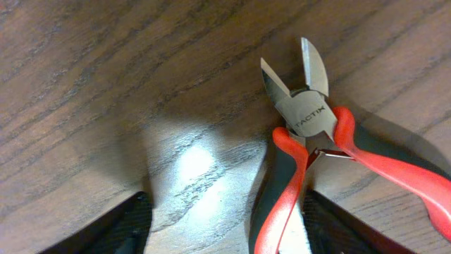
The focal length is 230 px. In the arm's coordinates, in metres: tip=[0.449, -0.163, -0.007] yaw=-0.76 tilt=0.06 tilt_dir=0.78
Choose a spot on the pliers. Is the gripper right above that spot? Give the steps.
Pliers: at (311, 117)
Spot straight below the gripper: (222, 204)
Gap right in the image ≈ 0.027 m
Gap up in the image ≈ 0.044 m
Image right, in the arm's axes = (cos(yaw), sin(yaw)) = (cos(-0.76), sin(-0.76)) = (0.725, -0.689)
Image up, in the arm's axes = (-sin(yaw), cos(yaw)) = (0.689, 0.725)
Move = gap right · image right + gap up · image up = 0.027 · (0.725, -0.689) + 0.044 · (0.689, 0.725) = (0.050, 0.013) m
New position = tip + move = (0.449, -0.163) + (0.050, 0.013) = (0.499, -0.150) m
Distance to move = √(0.050² + 0.013²) = 0.052 m
Lined up (within 0.02 m)? 0.052 ≥ 0.02, so no
